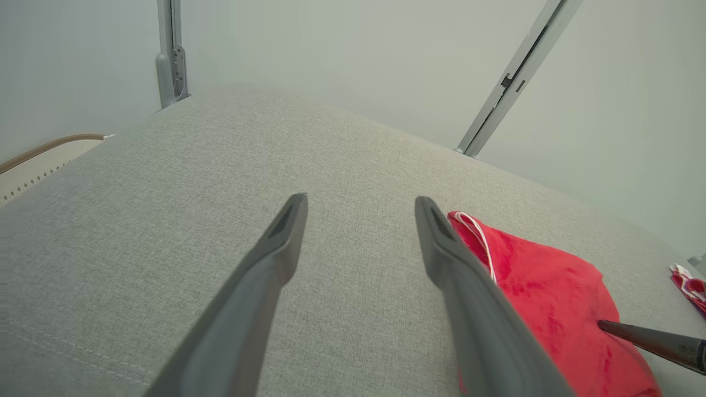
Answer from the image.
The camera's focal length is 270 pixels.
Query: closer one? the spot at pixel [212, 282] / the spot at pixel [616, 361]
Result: the spot at pixel [212, 282]
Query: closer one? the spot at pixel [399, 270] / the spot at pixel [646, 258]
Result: the spot at pixel [399, 270]
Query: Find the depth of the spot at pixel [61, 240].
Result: 205 mm
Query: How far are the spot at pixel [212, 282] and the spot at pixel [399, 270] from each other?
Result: 169 mm
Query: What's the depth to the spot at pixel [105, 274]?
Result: 198 mm
